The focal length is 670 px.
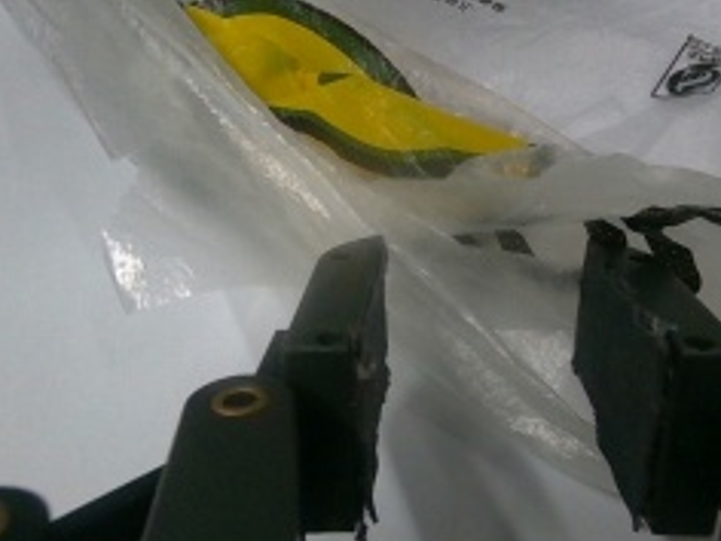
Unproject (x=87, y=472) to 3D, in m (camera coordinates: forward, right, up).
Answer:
(0.124, -0.049, -0.036)

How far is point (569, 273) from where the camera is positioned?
4.34 inches

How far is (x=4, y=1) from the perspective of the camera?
0.217m

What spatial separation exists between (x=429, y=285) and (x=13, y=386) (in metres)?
0.086

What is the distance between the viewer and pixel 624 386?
78 mm

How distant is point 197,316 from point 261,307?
0.49 inches

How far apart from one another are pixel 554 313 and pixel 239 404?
5.8 cm

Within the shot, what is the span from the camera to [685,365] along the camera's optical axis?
6.7 centimetres

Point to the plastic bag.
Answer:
[624,68]

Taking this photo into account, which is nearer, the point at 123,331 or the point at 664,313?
the point at 664,313

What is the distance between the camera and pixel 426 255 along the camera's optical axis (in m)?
0.122

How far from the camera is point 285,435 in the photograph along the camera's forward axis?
0.212 ft

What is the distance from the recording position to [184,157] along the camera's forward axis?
0.161m

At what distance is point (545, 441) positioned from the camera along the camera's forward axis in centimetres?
9.3

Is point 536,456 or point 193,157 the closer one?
point 536,456

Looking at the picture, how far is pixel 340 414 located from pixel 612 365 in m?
0.036

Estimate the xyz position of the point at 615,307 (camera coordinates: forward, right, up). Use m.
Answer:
(0.083, 0.033, -0.005)
